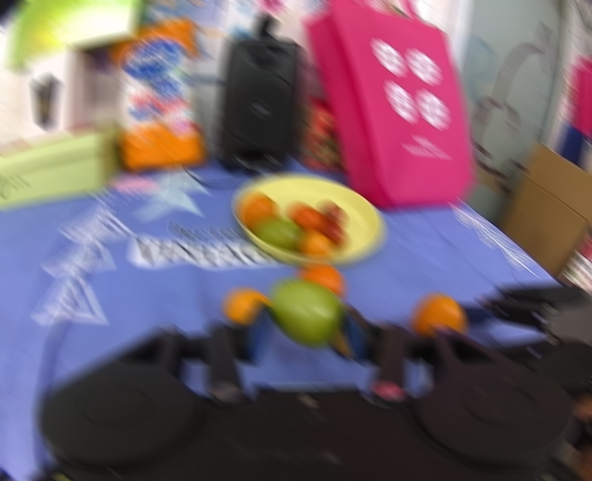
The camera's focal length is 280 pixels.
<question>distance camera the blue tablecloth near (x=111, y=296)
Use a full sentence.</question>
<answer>In camera coordinates, the blue tablecloth near (x=111, y=296) has a depth of 19.2cm.</answer>
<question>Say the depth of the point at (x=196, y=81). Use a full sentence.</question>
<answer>The camera is separated from the point at (x=196, y=81) by 42.7cm.</answer>
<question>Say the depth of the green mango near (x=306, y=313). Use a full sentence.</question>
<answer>Measured from the camera, the green mango near (x=306, y=313) is 13.4cm away.</answer>
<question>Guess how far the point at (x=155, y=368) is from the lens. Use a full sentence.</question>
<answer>The camera is separated from the point at (x=155, y=368) by 6.4cm.</answer>
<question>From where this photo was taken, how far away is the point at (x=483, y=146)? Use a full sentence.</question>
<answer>The point at (x=483, y=146) sits 77.1cm from the camera.</answer>
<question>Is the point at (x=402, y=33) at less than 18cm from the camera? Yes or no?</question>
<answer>no</answer>
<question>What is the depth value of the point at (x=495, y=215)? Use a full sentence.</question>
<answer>The depth of the point at (x=495, y=215) is 103.9cm.</answer>
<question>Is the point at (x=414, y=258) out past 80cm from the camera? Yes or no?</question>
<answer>no</answer>
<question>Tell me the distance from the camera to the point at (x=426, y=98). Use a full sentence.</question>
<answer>The camera is separated from the point at (x=426, y=98) by 44.8cm.</answer>
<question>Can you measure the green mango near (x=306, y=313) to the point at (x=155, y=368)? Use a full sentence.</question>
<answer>The real-world distance between the green mango near (x=306, y=313) and the point at (x=155, y=368) is approximately 8.2cm.</answer>
